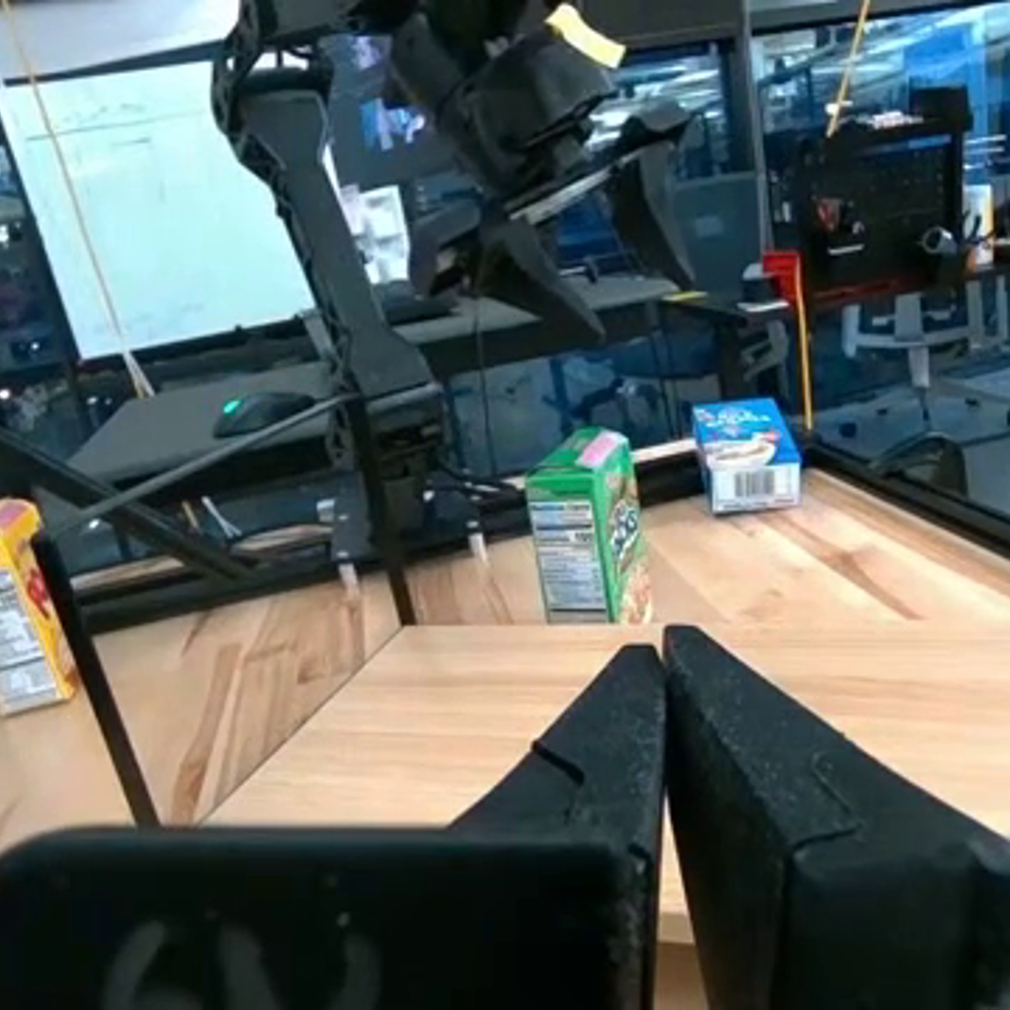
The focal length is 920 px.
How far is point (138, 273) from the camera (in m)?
3.167
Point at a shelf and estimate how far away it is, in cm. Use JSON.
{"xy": [843, 699], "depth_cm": 37.8}
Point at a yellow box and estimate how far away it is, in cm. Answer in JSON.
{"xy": [4, 607], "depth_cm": 56.6}
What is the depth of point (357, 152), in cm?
134.3
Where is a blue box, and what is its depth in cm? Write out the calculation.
Position in the image: (744, 458)
Opposite edges: (704, 461), (798, 447)
Size in pixels = √((798 - 704)² + (461 - 447)²) = 95 px
True size ≈ 7.4 cm
Depth = focal length × true size / size in pixels = 920 × 7.4 / 95 = 71.7 cm
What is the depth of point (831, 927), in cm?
5.4
